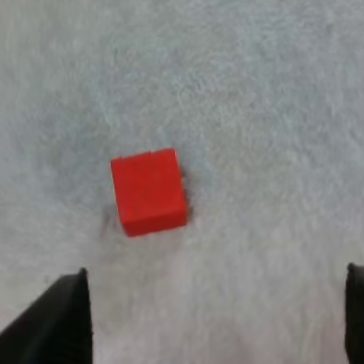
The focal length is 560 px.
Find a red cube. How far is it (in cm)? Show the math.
Location: (149, 191)
Edges: (142, 153), (157, 231)
Apparent size = √((157 − 142)² + (231 − 153)²) = 79 px
Physical size ≈ 5.1 cm
Distance = focal length × physical size ÷ apparent size = 560 × 5.1 ÷ 79 = 36.2 cm
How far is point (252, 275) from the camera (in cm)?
35.0
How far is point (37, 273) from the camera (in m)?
0.353
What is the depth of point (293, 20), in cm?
41.5
